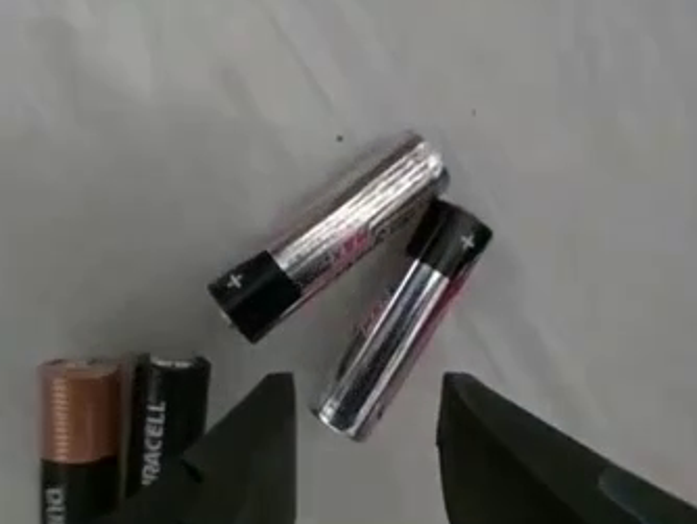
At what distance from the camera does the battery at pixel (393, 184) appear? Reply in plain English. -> From where the picture was taken, the battery at pixel (393, 184) is about 13 cm away.
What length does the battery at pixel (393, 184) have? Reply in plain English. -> The longest visible dimension of the battery at pixel (393, 184) is 5 cm.
